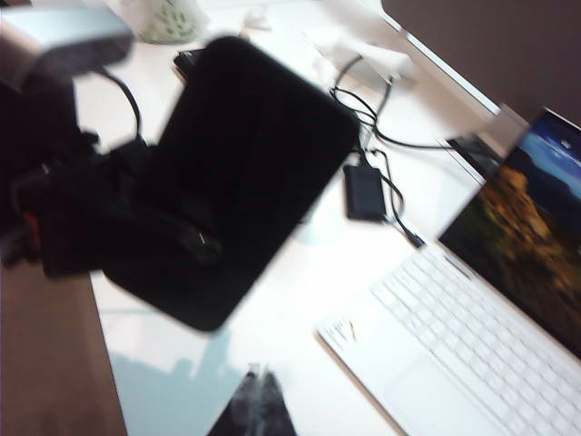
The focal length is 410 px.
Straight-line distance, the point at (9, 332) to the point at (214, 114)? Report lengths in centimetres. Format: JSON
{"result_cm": 123.7}
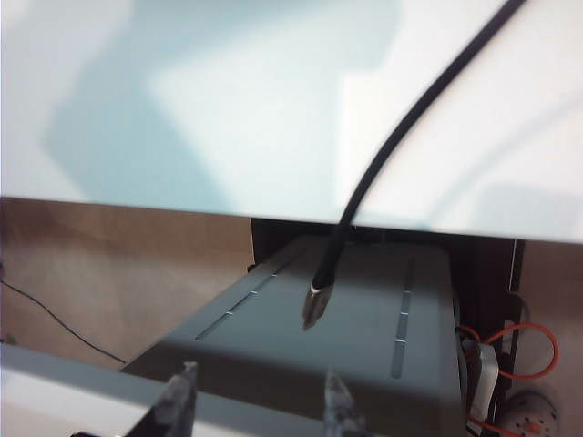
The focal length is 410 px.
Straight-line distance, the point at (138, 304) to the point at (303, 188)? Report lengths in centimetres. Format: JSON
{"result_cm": 127.8}
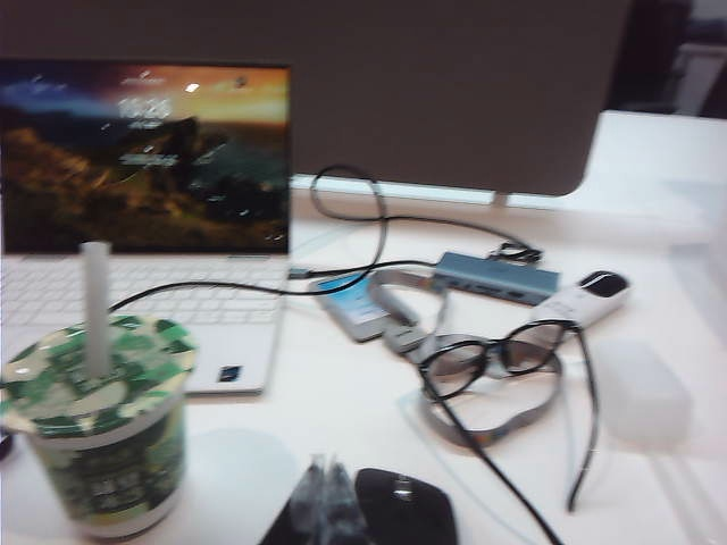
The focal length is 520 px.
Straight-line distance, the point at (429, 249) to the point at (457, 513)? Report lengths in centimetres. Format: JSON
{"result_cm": 34.1}
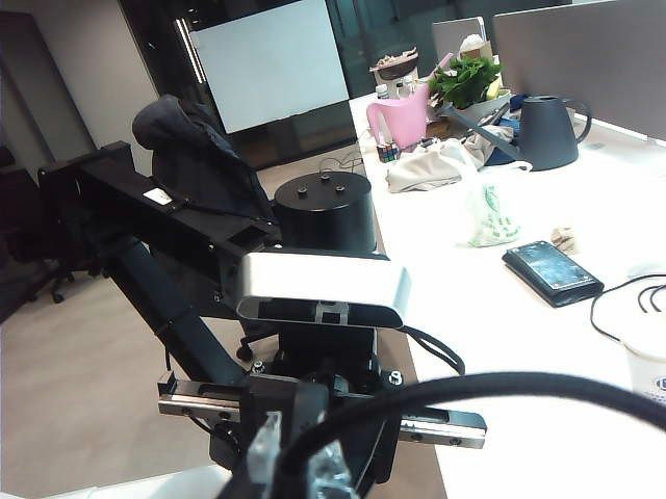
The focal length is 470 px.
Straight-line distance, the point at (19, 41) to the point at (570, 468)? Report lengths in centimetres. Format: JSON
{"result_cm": 528.0}
